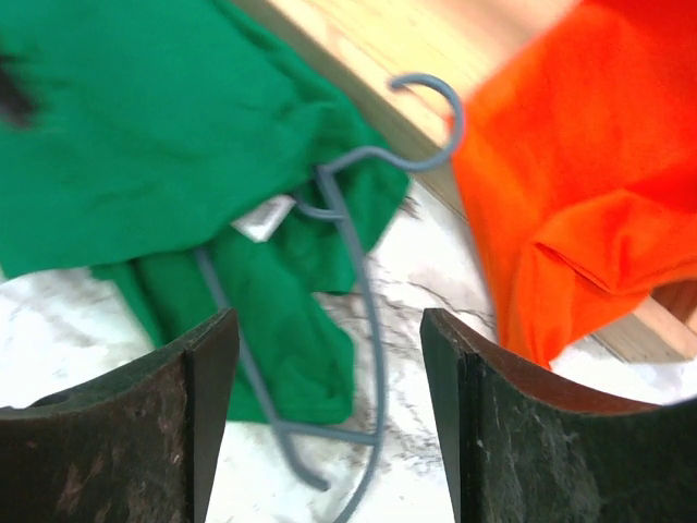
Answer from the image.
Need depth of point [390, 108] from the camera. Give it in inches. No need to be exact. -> 10
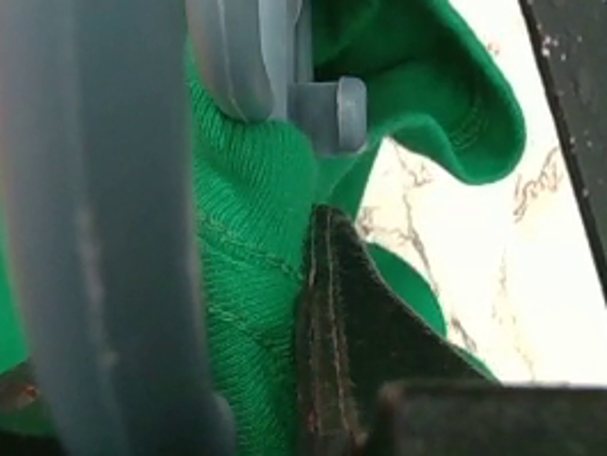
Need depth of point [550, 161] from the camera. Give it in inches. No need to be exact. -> 16
